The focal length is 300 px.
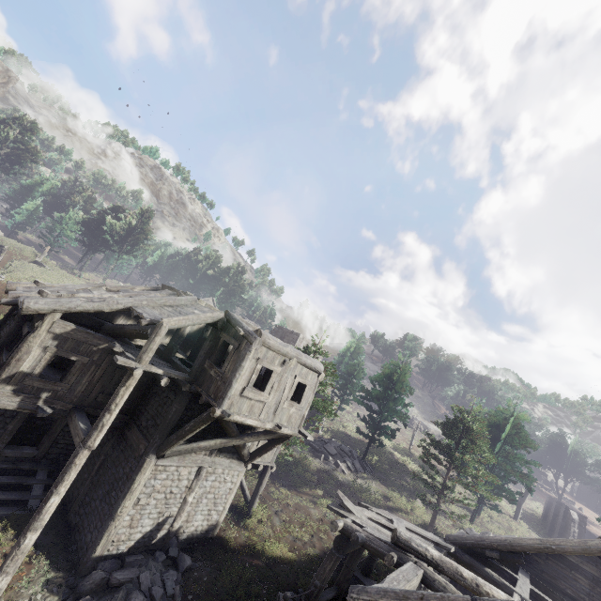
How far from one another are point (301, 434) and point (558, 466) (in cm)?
7223

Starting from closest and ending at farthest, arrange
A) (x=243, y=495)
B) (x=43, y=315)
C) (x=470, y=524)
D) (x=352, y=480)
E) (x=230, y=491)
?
(x=43, y=315) → (x=230, y=491) → (x=243, y=495) → (x=352, y=480) → (x=470, y=524)

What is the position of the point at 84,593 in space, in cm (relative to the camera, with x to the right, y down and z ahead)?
(-681, 920, 945)

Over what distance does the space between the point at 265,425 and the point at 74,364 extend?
745 cm

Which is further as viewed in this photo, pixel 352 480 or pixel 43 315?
pixel 352 480

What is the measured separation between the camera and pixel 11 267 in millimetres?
25672

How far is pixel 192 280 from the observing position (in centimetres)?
6644

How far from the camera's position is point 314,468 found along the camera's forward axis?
24438 mm

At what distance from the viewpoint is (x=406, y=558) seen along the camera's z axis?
888 centimetres

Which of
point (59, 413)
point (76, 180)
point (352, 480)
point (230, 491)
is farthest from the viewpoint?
point (76, 180)

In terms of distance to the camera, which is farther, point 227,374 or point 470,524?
point 470,524

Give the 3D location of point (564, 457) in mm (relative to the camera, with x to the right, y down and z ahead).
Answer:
(51187, 30458, 58188)

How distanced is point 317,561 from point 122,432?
1058cm

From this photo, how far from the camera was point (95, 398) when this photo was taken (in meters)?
11.8

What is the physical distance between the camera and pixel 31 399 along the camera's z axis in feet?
34.2

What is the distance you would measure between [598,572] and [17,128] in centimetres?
7424

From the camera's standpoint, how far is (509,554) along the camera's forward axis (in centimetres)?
1117

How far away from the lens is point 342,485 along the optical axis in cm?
2294

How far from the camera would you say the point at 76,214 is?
52.0m

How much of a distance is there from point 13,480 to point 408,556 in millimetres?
14710

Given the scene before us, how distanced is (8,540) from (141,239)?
41678mm

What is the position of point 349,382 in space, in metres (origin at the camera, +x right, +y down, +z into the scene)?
(6.32, 10.54, 38.53)

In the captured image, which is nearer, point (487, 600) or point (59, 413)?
point (487, 600)
